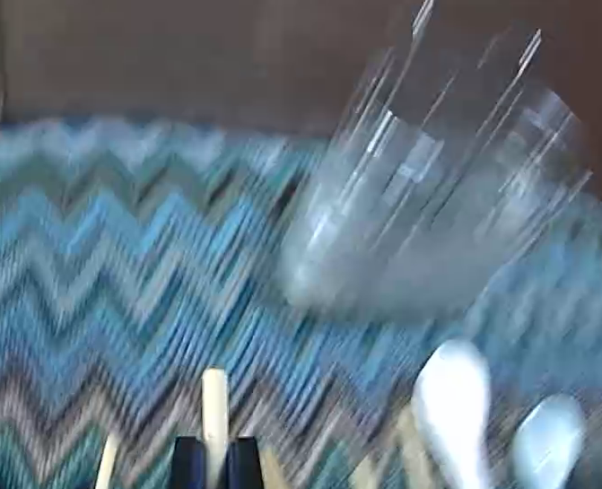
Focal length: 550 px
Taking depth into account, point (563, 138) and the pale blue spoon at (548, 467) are 29 centimeters apart.
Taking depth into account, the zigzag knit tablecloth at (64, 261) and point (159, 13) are 17 centimeters apart.
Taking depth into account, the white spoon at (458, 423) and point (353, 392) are 7 centimeters apart.
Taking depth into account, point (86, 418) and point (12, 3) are 26 centimeters apart.
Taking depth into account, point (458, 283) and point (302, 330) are 10 centimeters apart.
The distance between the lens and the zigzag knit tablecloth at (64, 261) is 30 centimeters.
